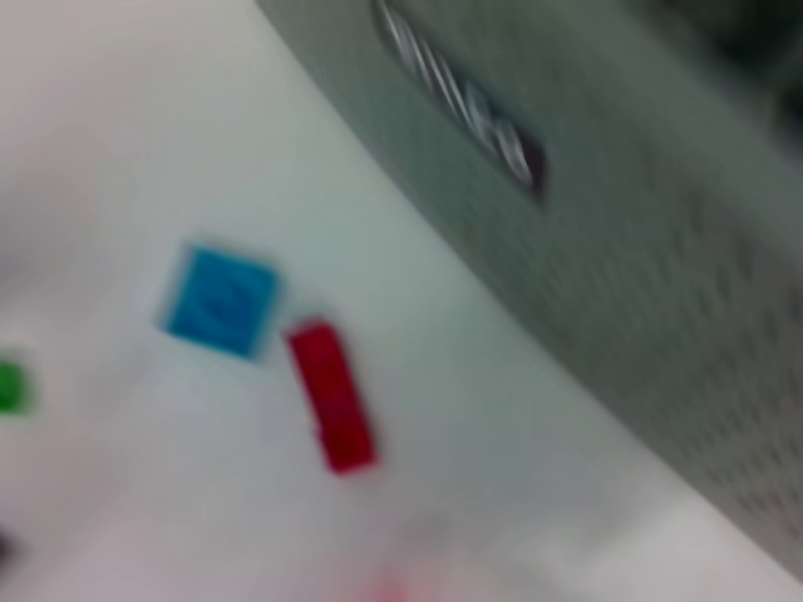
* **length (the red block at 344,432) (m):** 0.049
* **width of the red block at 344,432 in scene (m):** 0.016
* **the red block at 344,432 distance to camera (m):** 0.241
